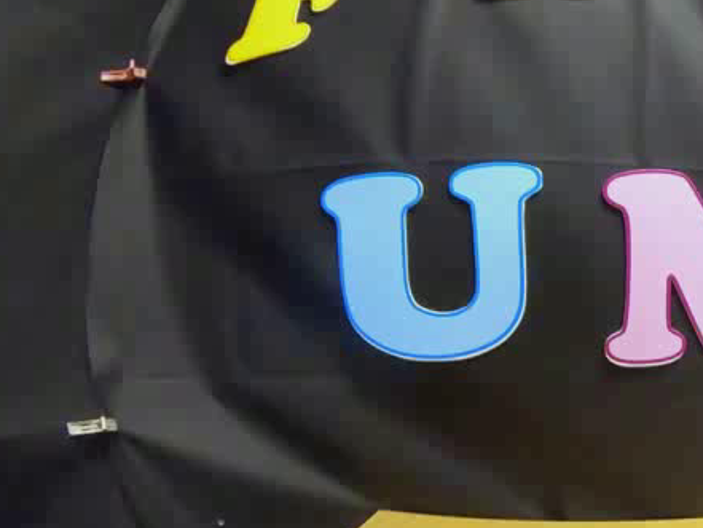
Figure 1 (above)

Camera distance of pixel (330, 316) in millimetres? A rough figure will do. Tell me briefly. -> Somewhere near 805 mm.
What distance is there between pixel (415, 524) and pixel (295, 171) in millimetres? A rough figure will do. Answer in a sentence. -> My estimate is 671 mm.
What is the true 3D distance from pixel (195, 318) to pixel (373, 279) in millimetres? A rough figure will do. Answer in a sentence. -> I'd say 339 mm.
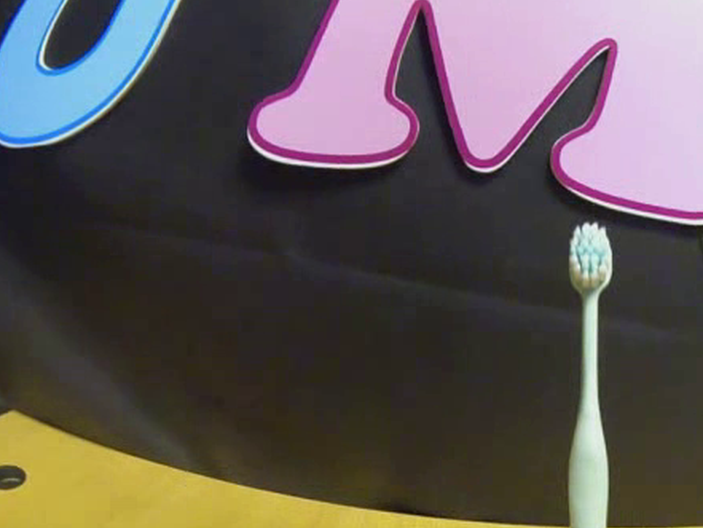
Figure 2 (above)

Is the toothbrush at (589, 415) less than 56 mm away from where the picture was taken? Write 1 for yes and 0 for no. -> 0
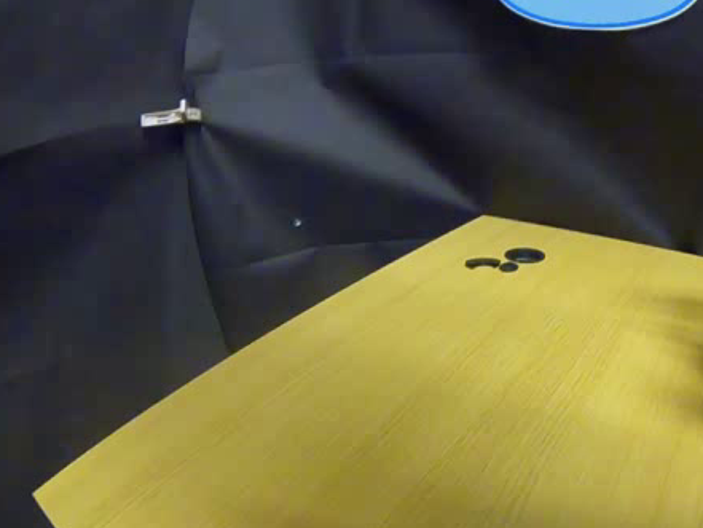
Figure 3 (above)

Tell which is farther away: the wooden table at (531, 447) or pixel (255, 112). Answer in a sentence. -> The farther one is pixel (255, 112).
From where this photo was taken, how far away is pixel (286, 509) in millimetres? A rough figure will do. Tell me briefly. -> 292 mm from the camera.
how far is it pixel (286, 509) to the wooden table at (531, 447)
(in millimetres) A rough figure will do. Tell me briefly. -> About 173 mm.
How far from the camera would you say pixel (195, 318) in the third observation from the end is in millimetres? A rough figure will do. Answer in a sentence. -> I'd say 872 mm.
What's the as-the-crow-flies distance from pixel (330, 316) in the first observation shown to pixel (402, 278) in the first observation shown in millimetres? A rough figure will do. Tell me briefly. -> Somewhere around 139 mm.
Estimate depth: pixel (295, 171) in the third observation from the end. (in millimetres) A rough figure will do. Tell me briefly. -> 826 mm from the camera.
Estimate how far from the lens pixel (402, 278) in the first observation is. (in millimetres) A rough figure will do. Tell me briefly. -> Approximately 750 mm.
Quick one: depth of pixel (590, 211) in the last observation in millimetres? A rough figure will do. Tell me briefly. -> Close to 671 mm.
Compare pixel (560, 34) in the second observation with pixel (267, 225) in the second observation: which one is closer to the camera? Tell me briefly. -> Looks like pixel (560, 34) in the second observation.
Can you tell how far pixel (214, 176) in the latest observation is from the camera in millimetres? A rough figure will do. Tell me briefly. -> Estimated at 775 mm.
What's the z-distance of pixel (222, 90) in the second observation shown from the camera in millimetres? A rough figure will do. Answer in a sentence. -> I'd say 369 mm.
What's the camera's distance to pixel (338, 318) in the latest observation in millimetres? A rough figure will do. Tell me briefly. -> Close to 527 mm.
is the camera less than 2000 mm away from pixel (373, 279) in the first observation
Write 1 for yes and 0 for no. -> 1
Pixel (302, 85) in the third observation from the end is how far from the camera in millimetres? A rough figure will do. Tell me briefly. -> Approximately 837 mm.
